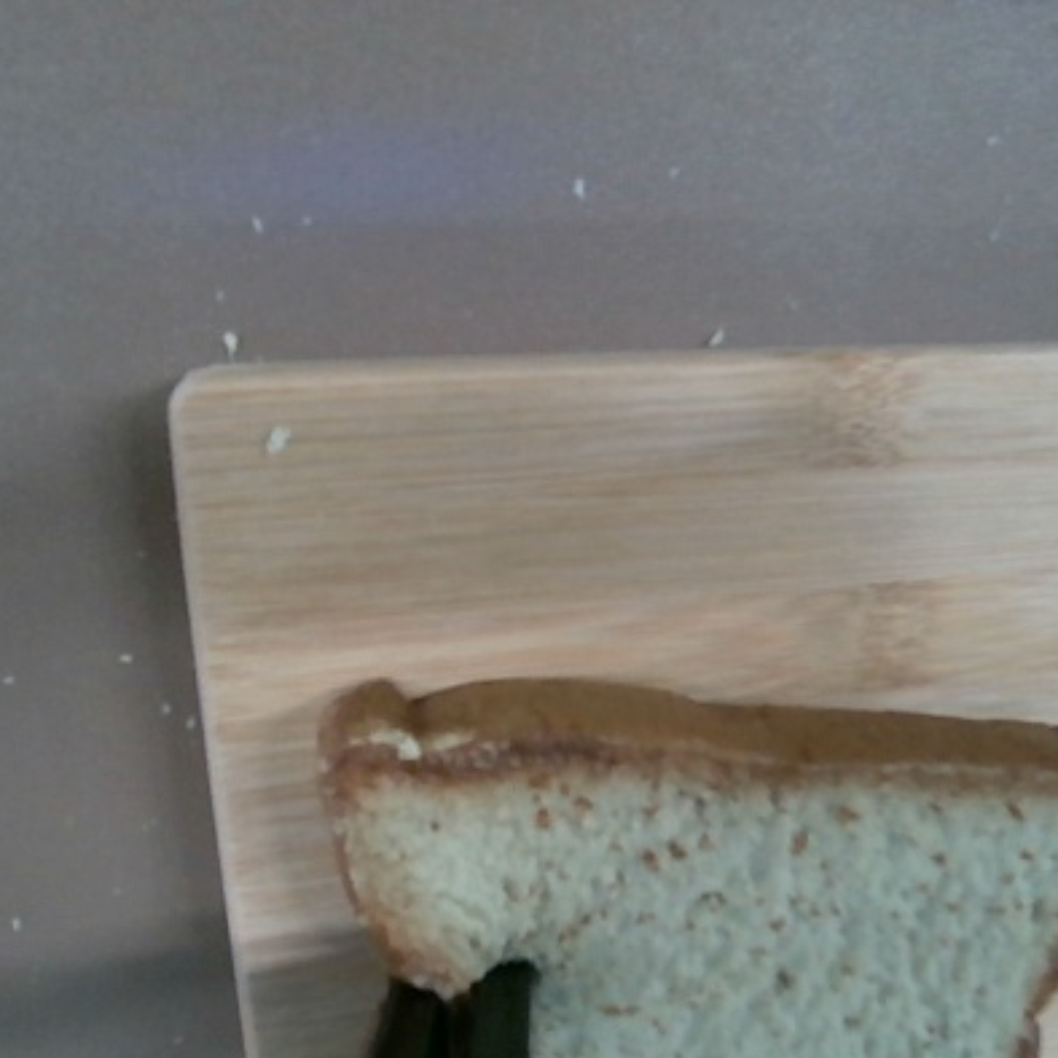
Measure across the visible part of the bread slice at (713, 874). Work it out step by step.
True size ≈ 12.2 cm
Edge pixels: (317, 736), (1054, 994)
Apparent size = √((1054 − 317)² + (994 − 736)²) = 781 px
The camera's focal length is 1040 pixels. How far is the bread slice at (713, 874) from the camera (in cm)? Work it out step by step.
Depth = focal length × true size ÷ apparent size = 1040 × 12.2 ÷ 781 = 16.2 cm
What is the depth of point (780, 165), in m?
0.157
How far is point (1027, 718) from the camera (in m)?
0.183
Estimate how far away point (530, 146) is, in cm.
14.7
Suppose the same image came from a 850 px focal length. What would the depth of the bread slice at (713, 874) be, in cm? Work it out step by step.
Depth = focal length × true size ÷ apparent size = 850 × 12.2 ÷ 781 = 13.3 cm
